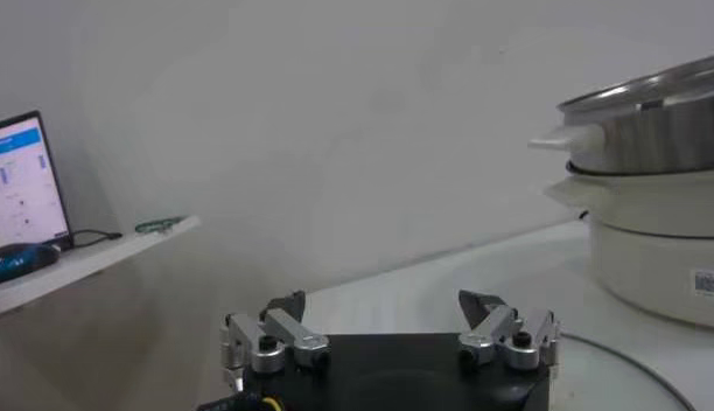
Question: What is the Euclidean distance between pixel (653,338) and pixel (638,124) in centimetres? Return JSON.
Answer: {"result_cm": 19.3}

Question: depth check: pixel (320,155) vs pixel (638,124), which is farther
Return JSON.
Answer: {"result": "pixel (320,155)"}

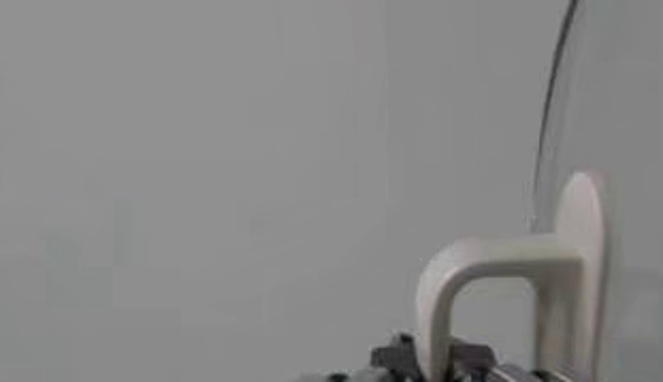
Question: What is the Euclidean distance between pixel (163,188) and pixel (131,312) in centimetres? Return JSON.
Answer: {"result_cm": 12.7}

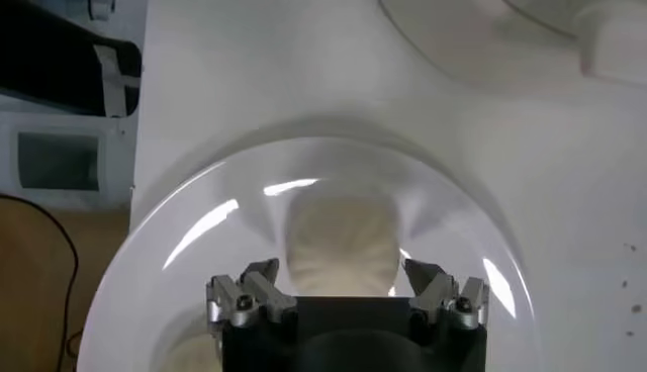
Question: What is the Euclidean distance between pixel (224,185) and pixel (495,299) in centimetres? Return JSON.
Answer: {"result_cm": 21.7}

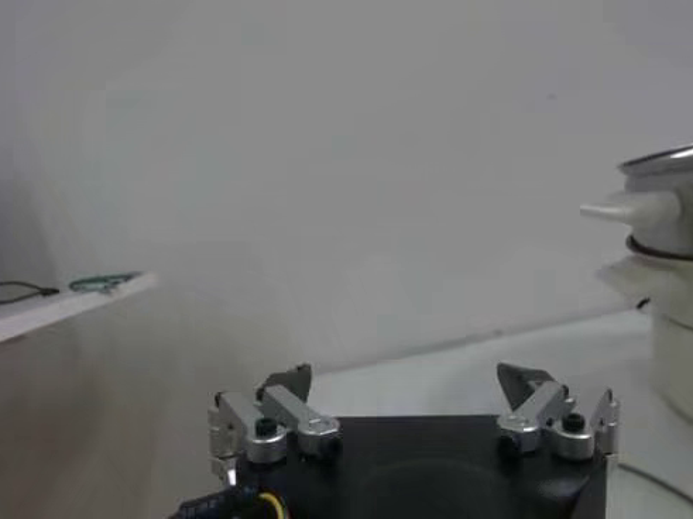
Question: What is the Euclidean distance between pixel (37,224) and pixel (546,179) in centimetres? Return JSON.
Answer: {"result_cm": 80.3}

